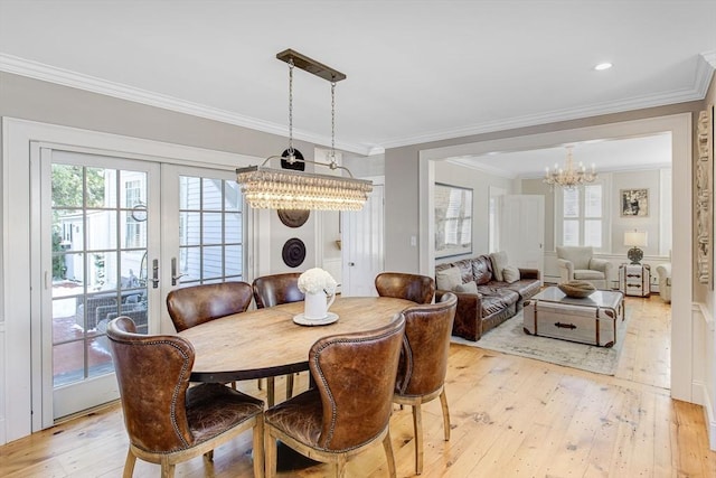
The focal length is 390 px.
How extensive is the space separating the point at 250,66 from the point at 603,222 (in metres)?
7.65

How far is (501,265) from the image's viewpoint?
674cm

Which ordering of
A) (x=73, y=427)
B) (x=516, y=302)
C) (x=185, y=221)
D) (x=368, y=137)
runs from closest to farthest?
(x=73, y=427) < (x=185, y=221) < (x=368, y=137) < (x=516, y=302)

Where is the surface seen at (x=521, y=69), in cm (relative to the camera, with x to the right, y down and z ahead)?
(108, -111, 260)

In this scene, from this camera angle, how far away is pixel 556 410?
2.90 metres

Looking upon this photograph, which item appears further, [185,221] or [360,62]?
[185,221]

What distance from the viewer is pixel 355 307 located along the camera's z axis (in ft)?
9.54

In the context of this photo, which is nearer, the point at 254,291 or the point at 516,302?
the point at 254,291

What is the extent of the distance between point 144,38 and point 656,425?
401cm

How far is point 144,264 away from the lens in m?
3.19

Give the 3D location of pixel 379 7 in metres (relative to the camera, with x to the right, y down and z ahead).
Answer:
(0.10, -1.08, 1.85)

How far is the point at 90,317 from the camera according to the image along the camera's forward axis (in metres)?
2.91

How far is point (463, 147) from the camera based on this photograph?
13.9 feet

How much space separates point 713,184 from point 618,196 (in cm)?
592

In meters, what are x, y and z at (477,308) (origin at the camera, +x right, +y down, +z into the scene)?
(1.33, 0.77, 4.40)

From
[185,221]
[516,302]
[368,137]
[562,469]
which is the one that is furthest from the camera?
[516,302]

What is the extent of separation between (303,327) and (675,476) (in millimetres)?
2196

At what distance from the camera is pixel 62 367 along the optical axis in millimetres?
2793

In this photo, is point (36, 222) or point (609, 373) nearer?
point (36, 222)

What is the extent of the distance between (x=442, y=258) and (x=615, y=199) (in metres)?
4.19

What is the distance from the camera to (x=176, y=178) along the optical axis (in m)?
3.36

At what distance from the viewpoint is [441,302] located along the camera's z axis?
2.22 metres

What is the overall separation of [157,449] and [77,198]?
2021mm
